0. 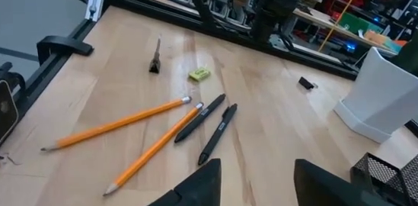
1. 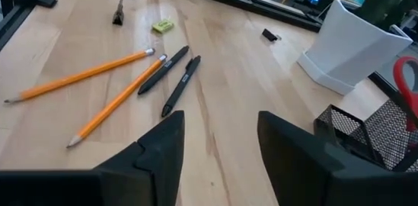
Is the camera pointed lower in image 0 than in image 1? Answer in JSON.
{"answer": "no"}

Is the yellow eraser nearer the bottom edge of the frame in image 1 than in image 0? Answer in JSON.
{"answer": "no"}

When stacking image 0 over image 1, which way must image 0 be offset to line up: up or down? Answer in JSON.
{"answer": "up"}

